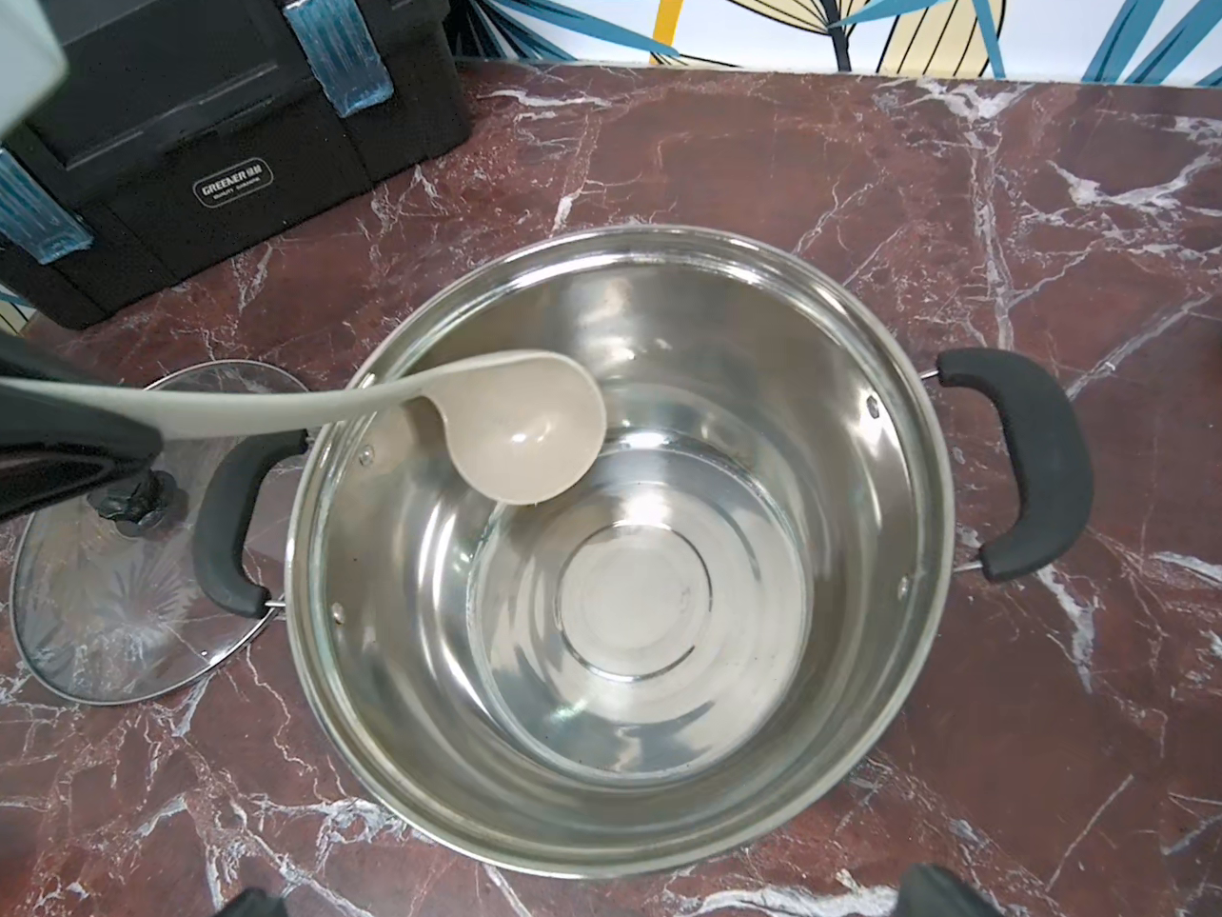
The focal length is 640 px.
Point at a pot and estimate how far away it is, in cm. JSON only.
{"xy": [600, 675], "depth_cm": 34.3}
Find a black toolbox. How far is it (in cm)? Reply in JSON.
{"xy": [187, 144], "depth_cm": 47.0}
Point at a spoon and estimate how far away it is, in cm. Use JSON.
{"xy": [518, 406], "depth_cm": 33.8}
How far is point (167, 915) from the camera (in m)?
0.34
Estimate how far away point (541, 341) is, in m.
0.33
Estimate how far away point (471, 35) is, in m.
0.62
